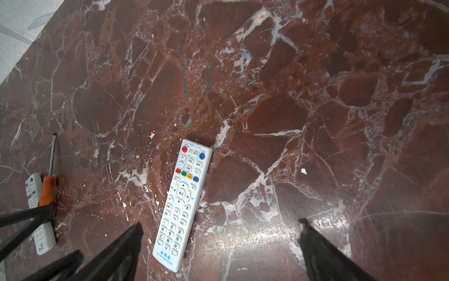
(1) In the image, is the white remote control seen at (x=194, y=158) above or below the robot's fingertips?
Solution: above
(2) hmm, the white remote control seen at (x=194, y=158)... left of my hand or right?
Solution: left
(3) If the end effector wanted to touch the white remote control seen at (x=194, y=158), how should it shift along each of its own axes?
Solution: left: 1.3 inches, down: 1.5 inches and forward: 5.3 inches
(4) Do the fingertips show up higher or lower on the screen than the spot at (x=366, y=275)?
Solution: higher
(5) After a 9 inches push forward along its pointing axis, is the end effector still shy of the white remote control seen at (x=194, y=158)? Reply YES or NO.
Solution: NO
